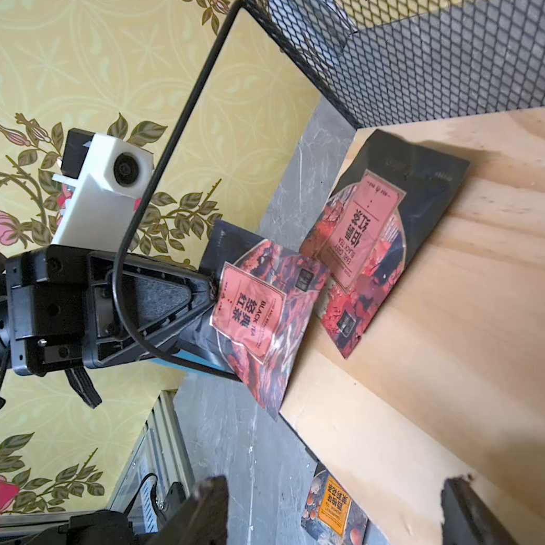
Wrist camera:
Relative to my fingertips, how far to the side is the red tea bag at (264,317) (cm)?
left 3.2
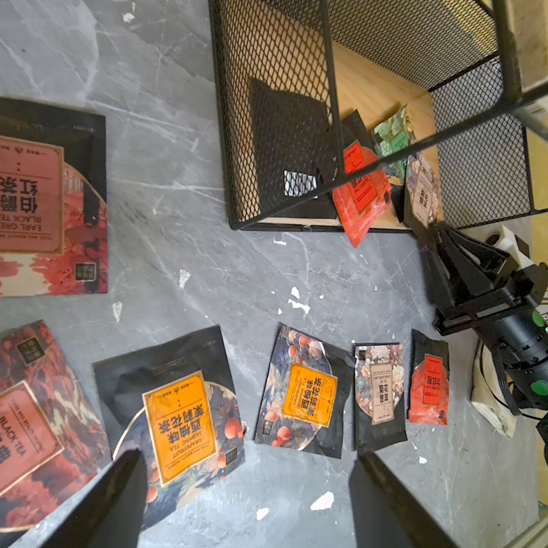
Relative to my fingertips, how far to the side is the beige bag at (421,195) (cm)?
right 19.0
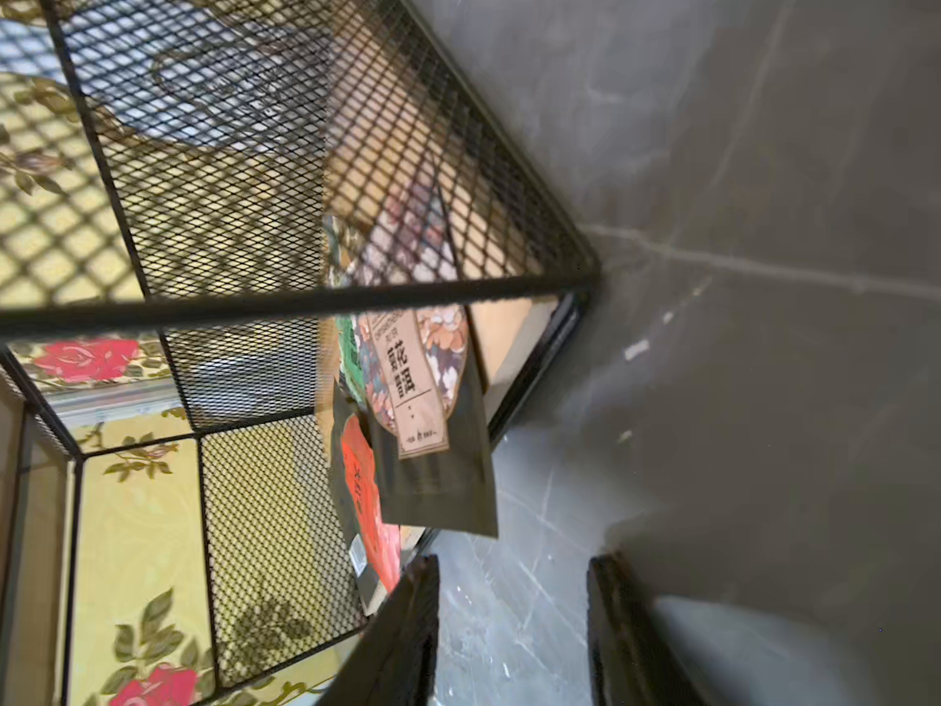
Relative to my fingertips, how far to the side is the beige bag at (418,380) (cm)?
left 2.5
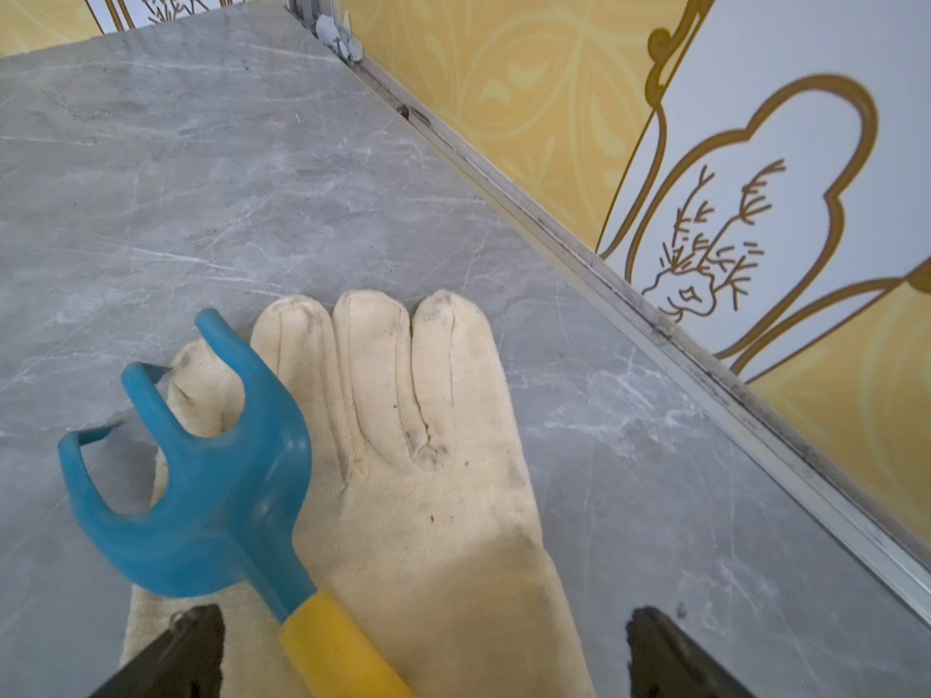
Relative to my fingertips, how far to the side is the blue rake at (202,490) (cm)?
left 6.4
